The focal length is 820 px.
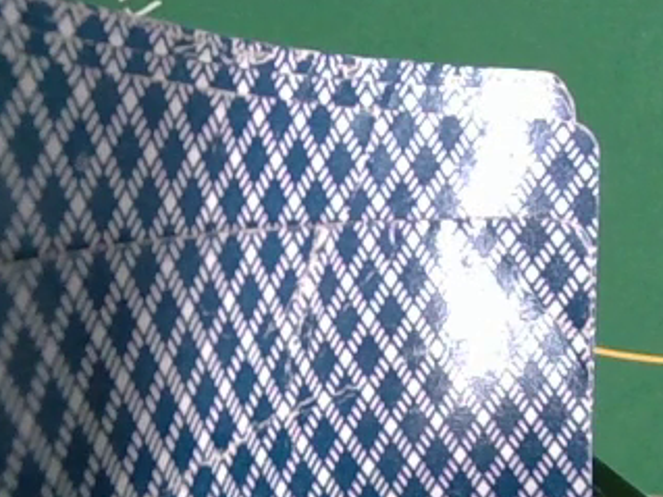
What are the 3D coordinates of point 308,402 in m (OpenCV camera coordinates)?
(-0.002, 0.014, 0.075)

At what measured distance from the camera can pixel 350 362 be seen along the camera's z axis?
7.7 centimetres

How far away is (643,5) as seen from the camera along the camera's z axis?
22.4cm

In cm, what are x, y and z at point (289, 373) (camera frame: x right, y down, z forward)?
(-0.4, 1.1, 7.4)

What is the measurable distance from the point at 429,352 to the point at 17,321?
0.133 ft

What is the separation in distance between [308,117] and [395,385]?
2.7cm

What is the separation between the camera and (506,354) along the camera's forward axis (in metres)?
0.083

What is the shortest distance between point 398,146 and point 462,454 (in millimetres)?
31

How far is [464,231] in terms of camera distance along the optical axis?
82mm

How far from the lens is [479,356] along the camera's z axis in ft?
0.269

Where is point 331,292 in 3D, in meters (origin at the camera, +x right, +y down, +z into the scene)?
(0.000, 0.004, 0.076)

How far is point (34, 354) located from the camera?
5.5 cm

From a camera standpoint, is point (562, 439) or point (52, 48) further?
point (562, 439)

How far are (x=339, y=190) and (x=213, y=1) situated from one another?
17.0 centimetres

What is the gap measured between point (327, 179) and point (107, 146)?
2.3cm

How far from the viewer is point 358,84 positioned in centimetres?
7.8

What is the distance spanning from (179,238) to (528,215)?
0.118 ft

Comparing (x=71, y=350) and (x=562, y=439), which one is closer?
(x=71, y=350)

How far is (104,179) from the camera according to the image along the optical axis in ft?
0.198

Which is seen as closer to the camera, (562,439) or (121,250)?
(121,250)

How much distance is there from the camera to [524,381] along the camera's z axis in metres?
0.083
